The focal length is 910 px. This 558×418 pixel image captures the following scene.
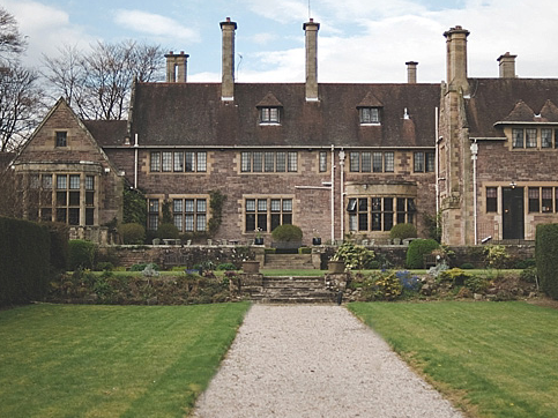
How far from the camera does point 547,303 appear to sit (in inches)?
966

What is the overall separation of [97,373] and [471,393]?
15.8ft

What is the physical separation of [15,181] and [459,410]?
30.7 metres

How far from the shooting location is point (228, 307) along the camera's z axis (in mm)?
24432

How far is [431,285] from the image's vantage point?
1078 inches

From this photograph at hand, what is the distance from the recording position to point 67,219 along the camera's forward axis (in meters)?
41.0

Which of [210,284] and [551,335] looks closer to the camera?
[551,335]

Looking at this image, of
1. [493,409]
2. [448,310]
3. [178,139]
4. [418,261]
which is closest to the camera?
[493,409]

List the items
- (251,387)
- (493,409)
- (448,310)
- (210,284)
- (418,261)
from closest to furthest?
(493,409), (251,387), (448,310), (210,284), (418,261)

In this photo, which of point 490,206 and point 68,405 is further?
point 490,206

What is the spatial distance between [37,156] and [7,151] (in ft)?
19.7

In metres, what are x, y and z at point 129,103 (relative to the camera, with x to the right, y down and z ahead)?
(-7.36, -5.24, 44.86)

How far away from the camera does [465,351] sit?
47.4ft

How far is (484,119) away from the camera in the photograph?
41.0m

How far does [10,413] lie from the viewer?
9231 millimetres

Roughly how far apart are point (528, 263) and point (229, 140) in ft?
55.9

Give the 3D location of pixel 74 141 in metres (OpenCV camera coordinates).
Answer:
(-9.38, -3.12, 41.85)

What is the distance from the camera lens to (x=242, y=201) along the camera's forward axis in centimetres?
4397

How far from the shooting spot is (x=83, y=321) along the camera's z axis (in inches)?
764

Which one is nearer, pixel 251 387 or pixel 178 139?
pixel 251 387

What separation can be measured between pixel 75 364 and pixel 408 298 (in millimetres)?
15579

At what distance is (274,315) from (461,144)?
66.7 ft

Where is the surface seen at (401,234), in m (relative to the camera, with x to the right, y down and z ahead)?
(5.62, 1.18, 41.44)
